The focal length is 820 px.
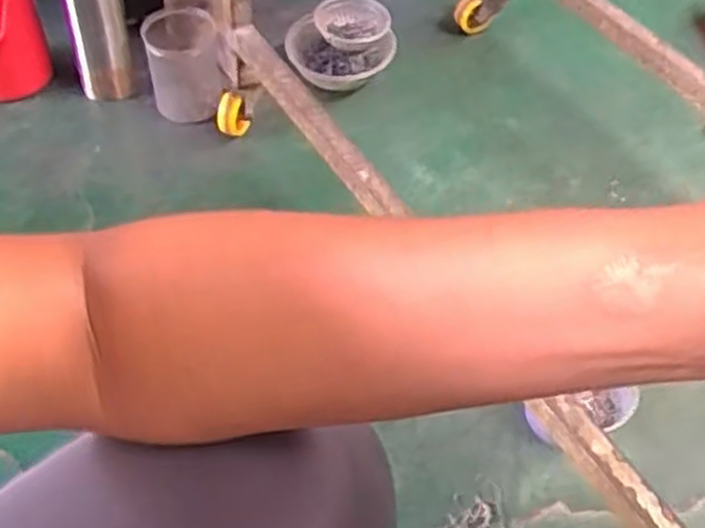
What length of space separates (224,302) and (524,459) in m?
0.698

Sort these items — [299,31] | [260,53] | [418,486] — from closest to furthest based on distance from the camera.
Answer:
[418,486]
[260,53]
[299,31]

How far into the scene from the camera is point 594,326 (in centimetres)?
21.8

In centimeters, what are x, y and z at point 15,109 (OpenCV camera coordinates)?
(-49.5, -22.8, 119.7)

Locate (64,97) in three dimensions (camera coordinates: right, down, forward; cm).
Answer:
(-43.0, -24.8, 121.3)

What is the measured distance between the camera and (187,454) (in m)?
0.331

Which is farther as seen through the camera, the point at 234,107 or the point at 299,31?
the point at 299,31

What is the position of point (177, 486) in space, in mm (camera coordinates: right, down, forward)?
(-70, 89, 330)

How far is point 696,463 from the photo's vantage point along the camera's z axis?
0.889 meters

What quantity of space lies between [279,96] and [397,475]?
1.571 ft

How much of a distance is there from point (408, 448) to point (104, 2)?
0.743 m

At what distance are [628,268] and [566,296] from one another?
0.064 ft

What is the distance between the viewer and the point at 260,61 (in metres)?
1.037

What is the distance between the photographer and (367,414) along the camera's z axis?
286 mm

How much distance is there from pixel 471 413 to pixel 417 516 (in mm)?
143

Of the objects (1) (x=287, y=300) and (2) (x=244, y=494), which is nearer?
(1) (x=287, y=300)

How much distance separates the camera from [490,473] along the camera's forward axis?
0.894 meters

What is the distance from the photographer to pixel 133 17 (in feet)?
4.357

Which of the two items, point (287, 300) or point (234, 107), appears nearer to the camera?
point (287, 300)

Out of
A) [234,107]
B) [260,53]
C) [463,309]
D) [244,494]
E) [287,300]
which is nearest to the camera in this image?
[463,309]

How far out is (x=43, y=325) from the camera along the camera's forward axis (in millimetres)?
294

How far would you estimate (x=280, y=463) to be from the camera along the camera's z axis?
1.063ft

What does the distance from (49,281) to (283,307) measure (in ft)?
0.318
